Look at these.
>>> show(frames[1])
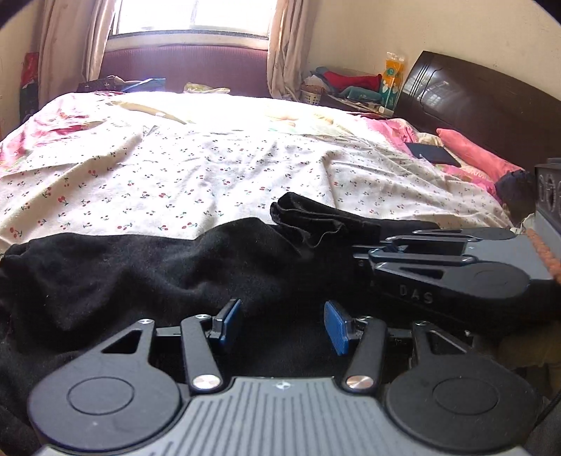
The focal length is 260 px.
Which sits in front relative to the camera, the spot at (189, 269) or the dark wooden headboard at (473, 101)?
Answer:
the spot at (189, 269)
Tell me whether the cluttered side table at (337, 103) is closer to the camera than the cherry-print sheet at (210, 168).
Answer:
no
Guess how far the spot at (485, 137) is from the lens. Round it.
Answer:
88 centimeters
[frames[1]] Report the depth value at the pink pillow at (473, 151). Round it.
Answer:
73 centimeters
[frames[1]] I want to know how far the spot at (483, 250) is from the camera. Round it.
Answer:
14 centimeters
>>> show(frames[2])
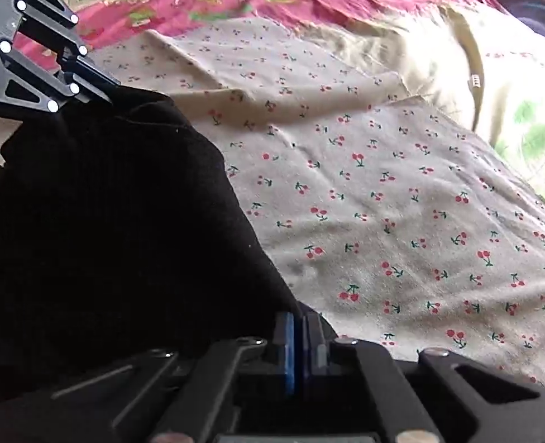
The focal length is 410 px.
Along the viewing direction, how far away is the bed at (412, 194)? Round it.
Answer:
36 centimeters
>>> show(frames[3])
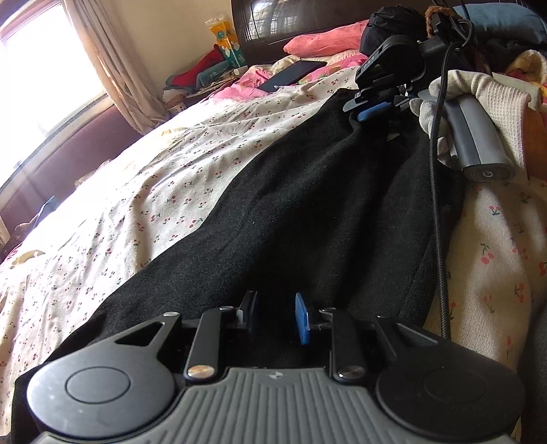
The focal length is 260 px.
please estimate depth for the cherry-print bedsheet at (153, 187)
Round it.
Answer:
40 centimeters
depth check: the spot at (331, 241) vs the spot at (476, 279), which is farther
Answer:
the spot at (331, 241)
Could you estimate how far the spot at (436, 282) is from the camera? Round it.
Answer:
13 centimeters
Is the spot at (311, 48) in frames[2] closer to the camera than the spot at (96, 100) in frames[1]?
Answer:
yes
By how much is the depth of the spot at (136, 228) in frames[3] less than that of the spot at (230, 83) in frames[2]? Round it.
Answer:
12 centimeters
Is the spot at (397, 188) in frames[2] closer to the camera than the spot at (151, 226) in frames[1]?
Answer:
no
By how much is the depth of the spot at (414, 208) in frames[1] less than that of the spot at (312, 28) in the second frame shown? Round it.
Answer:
13 centimeters
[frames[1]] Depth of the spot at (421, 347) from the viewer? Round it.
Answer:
7 centimeters
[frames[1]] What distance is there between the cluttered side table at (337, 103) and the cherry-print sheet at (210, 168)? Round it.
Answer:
156 centimeters
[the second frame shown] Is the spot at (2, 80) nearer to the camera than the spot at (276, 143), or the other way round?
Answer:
the spot at (2, 80)
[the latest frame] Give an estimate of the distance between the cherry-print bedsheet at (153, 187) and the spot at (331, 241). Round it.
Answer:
35 centimeters
